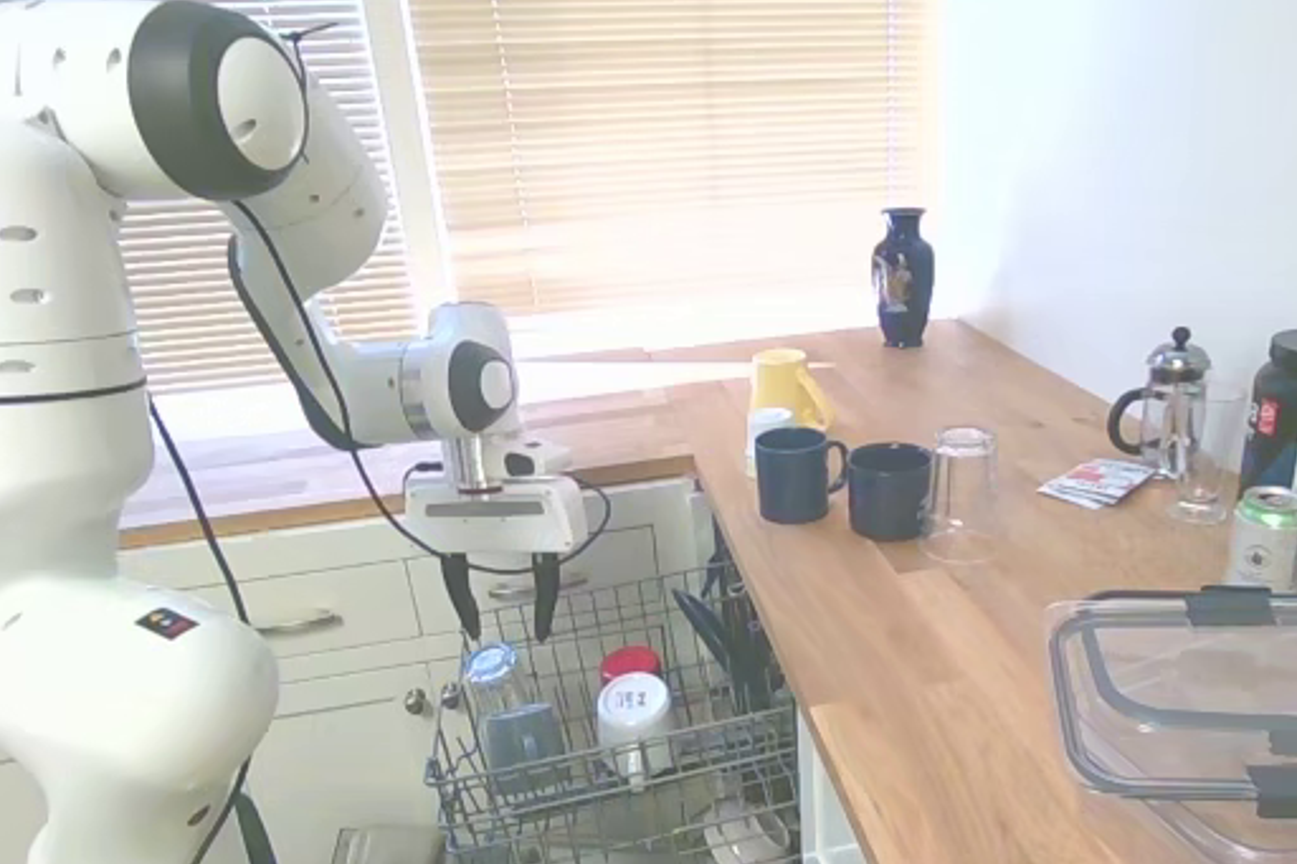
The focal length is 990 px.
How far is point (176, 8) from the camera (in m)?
0.529
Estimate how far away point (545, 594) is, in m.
1.043
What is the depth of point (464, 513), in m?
1.039
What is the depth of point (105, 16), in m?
0.529
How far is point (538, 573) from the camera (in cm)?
103.3
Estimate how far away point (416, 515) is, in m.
1.058
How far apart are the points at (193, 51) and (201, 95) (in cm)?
2.2
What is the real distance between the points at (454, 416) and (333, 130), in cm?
28.5
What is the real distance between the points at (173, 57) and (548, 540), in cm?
57.8
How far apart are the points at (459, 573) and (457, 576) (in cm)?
0.5
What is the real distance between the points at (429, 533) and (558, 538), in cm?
15.5
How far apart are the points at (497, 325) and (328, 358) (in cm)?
17.1
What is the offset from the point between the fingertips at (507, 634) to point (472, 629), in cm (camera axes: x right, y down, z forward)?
-4.0, -0.4, 0.7
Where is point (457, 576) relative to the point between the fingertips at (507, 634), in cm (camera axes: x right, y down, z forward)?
-5.3, -6.3, -0.6
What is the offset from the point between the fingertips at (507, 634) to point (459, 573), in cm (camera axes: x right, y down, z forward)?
-4.9, -6.6, -0.8
